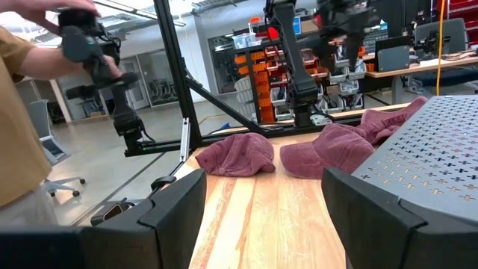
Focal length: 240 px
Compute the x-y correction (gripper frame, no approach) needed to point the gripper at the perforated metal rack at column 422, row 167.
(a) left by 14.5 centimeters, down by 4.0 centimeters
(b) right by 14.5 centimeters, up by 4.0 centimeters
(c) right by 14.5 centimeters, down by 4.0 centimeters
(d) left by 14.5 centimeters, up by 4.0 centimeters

(c)

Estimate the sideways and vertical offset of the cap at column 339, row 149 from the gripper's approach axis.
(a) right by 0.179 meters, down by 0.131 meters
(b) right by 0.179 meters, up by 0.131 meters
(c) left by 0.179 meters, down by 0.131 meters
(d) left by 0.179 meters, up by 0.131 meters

(a)

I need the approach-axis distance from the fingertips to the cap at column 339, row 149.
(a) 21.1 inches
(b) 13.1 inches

(b)

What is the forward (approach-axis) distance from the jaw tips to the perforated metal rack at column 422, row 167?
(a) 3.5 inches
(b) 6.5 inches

(a)

